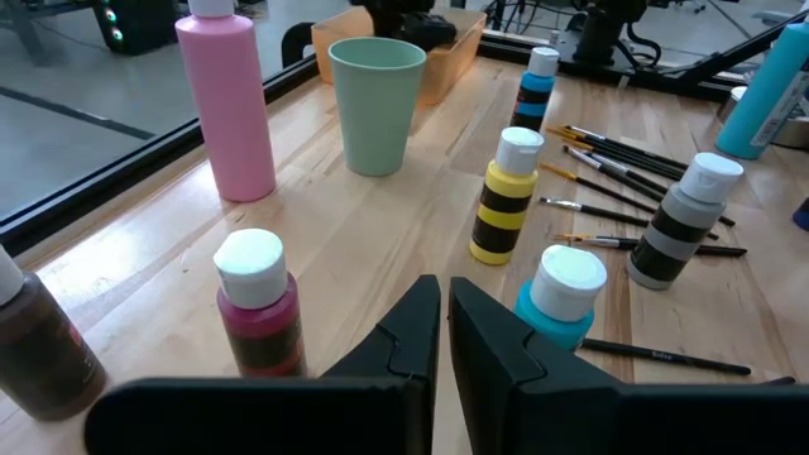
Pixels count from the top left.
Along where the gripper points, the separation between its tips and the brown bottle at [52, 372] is 58 millimeters.
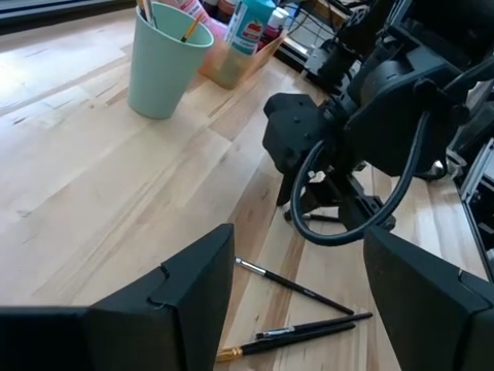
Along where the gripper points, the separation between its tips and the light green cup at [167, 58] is 262 millimeters.
